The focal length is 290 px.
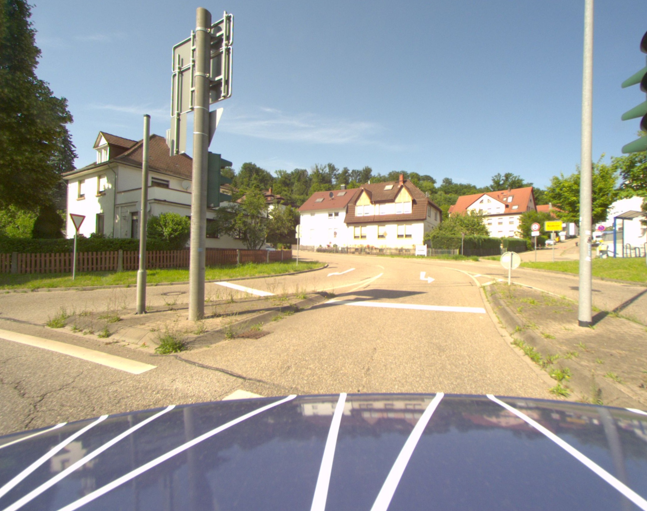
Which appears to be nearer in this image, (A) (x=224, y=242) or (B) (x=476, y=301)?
(B) (x=476, y=301)

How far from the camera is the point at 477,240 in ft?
116

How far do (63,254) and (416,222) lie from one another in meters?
33.6

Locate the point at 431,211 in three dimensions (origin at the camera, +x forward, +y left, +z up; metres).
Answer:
(39.91, -15.67, 6.38)

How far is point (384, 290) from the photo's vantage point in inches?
440

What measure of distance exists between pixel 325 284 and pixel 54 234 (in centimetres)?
1596

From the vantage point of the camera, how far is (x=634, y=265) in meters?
2.79

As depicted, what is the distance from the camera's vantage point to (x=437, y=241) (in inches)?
1316

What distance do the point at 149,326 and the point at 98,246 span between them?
1107cm

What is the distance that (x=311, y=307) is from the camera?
8023 millimetres

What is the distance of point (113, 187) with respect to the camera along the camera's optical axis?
2221cm

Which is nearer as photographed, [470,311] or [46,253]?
[470,311]

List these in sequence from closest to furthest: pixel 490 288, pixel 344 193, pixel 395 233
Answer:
1. pixel 490 288
2. pixel 395 233
3. pixel 344 193

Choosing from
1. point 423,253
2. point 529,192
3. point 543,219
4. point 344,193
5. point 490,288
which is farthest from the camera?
point 529,192

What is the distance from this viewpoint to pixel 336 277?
51.8ft

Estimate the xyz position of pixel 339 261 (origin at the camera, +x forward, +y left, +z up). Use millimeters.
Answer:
(27861, -1678, -577)

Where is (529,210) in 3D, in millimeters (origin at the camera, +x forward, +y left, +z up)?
(59834, -45892, 9934)

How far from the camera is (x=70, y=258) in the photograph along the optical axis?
1417cm

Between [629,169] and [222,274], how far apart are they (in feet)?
51.9

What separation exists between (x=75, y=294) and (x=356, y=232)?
1374 inches

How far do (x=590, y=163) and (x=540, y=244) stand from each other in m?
65.7

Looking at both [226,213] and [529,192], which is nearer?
[226,213]

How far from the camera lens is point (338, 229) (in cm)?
4377
